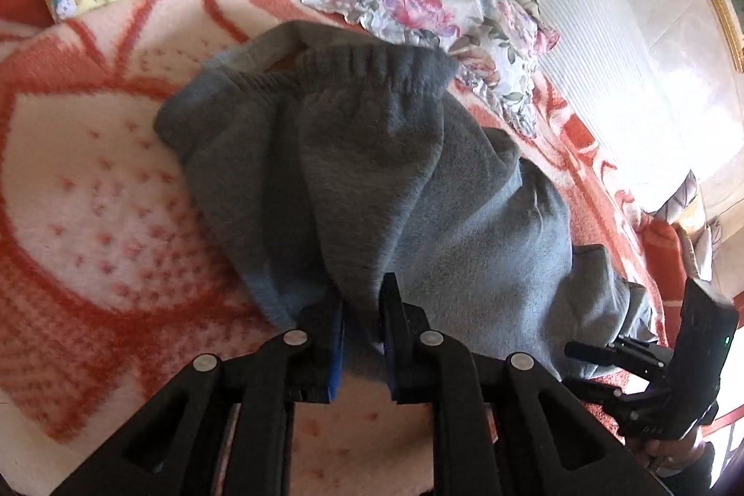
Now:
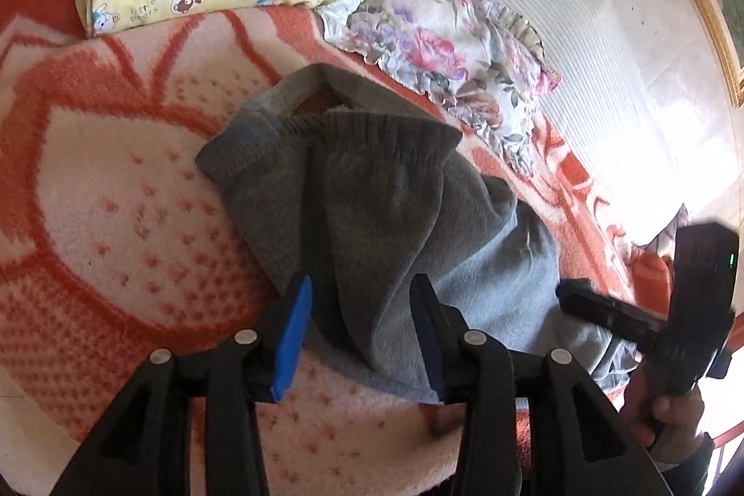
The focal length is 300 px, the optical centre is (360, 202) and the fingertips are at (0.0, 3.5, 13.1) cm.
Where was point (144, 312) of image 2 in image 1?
[99, 294]
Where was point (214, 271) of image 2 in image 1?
[171, 245]
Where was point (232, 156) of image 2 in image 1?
[187, 117]
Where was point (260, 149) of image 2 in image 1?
[217, 106]
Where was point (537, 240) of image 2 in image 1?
[545, 201]
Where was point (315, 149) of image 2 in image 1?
[285, 106]
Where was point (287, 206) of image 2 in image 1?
[244, 163]
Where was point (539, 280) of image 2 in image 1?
[551, 245]
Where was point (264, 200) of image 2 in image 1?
[218, 160]
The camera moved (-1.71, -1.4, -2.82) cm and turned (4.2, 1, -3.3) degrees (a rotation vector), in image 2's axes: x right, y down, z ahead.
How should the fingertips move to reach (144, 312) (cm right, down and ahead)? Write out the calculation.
Match in image 1: (99, 294)
Lens distortion: too large to triangulate
Depth by eye ≈ 12.3 cm
Right of the camera ≈ -11.8 cm
Down from the camera ≈ 5.9 cm
From the fingertips = (right, down, depth) - fingertips = (-11.8, 5.9, 12.3) - (0.0, 3.5, 13.1) = (-11.8, 2.4, -0.8) cm
Between the fingers? no
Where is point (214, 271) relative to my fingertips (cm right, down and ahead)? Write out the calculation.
Match in image 1: (171, 245)
Lens distortion: too large to triangulate
Depth by eye ≈ 15.8 cm
Right of the camera ≈ -8.6 cm
Down from the camera ≈ 4.1 cm
From the fingertips = (right, down, depth) - fingertips = (-8.6, 4.1, 15.8) - (0.0, 3.5, 13.1) = (-8.6, 0.6, 2.7) cm
Between the fingers? no
